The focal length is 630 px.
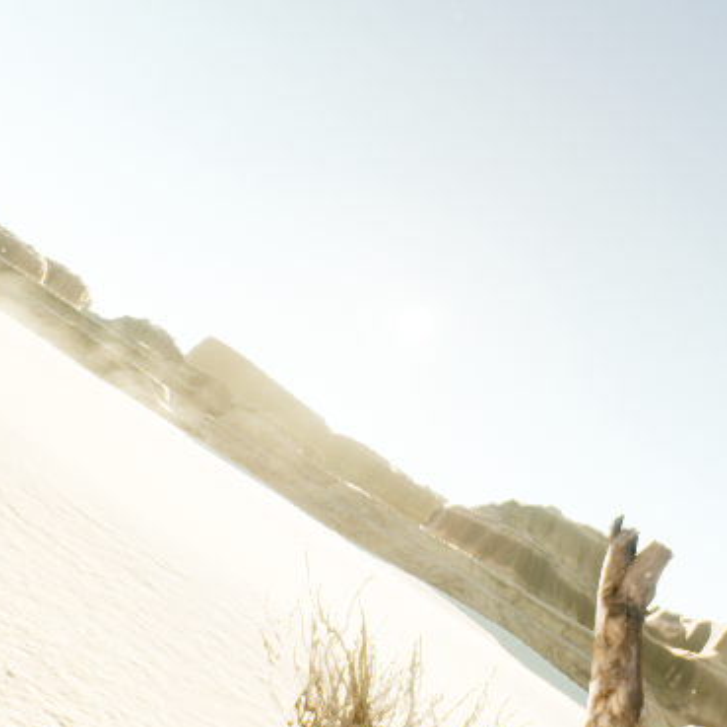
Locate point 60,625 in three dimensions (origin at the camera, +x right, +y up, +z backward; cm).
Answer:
(-188, -162, -411)

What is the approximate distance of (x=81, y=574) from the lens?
5322 mm

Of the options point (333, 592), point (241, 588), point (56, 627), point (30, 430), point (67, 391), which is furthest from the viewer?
point (67, 391)

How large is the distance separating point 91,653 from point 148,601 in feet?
5.84

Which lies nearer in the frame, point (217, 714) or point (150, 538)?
point (217, 714)

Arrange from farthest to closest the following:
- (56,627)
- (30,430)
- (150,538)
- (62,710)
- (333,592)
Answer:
(333,592), (30,430), (150,538), (56,627), (62,710)

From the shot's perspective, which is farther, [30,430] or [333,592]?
[333,592]

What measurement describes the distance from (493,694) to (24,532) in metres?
15.7

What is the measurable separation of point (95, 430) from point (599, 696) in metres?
16.6

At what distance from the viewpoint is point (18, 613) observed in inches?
154

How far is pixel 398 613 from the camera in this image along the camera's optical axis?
2423 cm

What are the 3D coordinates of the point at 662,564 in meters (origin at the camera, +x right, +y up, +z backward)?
(1.75, -1.16, -3.67)

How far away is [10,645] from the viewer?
349cm

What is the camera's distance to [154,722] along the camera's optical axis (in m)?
3.68

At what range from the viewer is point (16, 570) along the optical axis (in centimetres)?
453

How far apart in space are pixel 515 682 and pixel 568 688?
48.5 m

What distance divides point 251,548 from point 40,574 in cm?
990

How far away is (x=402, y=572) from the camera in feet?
262

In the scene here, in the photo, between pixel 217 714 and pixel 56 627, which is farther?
pixel 217 714

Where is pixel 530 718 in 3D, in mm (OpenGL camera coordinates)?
(4694, -9751, -17854)

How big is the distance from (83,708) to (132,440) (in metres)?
20.6

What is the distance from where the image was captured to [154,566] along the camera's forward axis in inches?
281

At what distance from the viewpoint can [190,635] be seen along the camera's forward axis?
5.59 m
